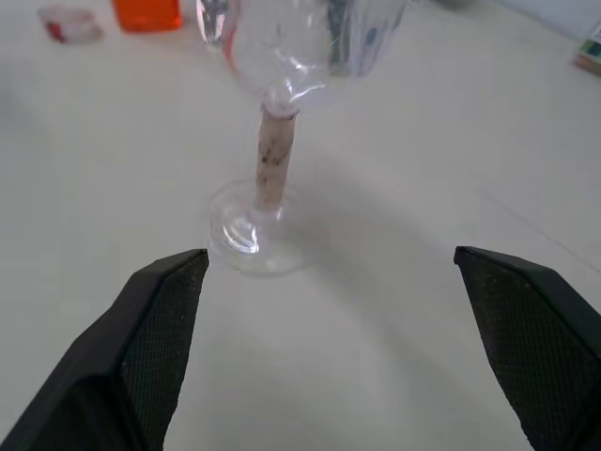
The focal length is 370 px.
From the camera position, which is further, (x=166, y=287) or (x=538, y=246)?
(x=538, y=246)

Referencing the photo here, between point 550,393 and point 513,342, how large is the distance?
12 millimetres

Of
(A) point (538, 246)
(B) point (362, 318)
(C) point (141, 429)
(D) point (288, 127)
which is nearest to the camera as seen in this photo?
(C) point (141, 429)

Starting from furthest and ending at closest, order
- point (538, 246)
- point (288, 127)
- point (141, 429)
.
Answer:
point (538, 246), point (288, 127), point (141, 429)

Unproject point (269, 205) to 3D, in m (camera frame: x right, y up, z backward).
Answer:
(-0.014, 0.011, -0.191)

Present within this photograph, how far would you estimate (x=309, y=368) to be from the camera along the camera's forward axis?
0.149 metres

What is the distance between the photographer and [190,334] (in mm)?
85

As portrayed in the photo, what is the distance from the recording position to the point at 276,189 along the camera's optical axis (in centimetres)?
17.4

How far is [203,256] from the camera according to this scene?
3.88 inches

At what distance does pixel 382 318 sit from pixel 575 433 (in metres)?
0.113

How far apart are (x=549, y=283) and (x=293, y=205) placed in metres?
0.157

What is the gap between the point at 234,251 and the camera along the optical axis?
7.57 inches

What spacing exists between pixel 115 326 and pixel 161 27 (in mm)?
346

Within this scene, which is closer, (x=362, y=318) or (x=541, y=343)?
(x=541, y=343)

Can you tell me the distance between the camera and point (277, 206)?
0.642 feet

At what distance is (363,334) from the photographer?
167 mm

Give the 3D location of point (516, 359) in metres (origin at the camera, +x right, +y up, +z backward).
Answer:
(0.045, -0.027, -0.075)

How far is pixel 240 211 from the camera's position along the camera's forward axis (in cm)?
20.9

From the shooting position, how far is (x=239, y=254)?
0.628 feet

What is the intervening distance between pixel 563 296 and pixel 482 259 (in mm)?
23

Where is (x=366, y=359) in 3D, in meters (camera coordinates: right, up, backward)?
(0.030, -0.056, -0.156)

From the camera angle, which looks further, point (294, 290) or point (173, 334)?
point (294, 290)
